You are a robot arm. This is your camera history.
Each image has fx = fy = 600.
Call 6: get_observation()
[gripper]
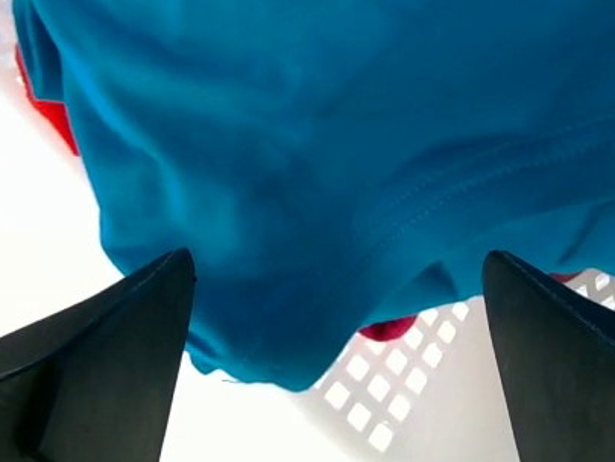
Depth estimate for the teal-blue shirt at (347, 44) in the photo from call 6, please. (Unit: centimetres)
14.2 centimeters
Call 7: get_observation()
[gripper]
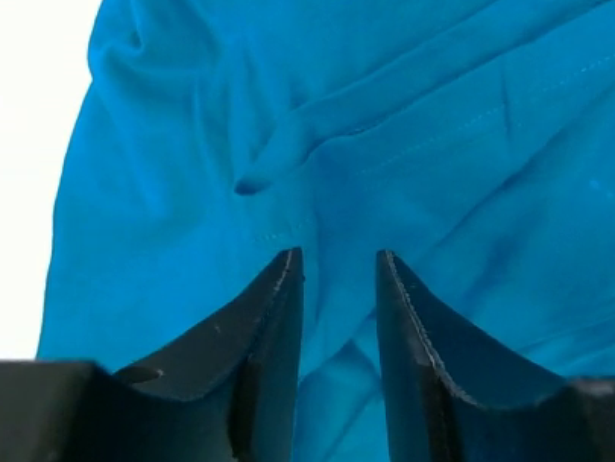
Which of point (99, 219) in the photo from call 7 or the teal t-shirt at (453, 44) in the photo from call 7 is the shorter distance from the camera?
the teal t-shirt at (453, 44) in the photo from call 7
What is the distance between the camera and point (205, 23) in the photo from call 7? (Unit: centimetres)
19.0 centimeters
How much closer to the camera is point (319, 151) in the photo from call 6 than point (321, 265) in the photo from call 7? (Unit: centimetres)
4.2 centimeters
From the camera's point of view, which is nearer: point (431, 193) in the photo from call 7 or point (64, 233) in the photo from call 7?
point (431, 193) in the photo from call 7
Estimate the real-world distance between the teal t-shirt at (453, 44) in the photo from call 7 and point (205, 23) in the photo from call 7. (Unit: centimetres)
7.9 centimeters
